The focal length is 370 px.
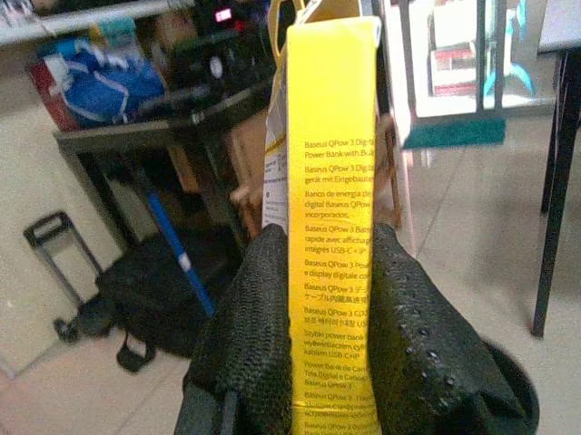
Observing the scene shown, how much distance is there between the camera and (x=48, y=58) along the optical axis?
3.597 feet

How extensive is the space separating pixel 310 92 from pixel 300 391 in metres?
0.060

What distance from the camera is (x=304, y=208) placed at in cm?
7.4

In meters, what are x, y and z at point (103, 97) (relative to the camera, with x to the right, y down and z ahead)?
(-0.558, -0.349, 1.077)

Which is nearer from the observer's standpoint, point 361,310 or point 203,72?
point 361,310

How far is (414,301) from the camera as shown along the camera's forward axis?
6.5cm

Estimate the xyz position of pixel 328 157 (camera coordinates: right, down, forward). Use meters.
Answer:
(0.007, -0.012, 0.072)

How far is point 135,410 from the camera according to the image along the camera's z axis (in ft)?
3.281

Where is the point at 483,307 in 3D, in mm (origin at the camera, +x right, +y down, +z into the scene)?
(520, 252, 1014)

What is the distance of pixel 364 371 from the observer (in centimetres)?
7.1

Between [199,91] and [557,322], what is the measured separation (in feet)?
3.614

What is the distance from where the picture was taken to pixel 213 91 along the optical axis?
1.024 meters

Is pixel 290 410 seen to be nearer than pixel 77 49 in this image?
Yes

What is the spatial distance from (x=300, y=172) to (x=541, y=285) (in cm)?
97.3

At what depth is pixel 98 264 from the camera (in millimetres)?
1376

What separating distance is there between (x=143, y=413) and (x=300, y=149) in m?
1.136

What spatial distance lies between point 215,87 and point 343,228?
1079mm

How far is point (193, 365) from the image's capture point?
2.41 inches

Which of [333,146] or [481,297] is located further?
[481,297]

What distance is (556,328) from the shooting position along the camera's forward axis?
92.6 centimetres
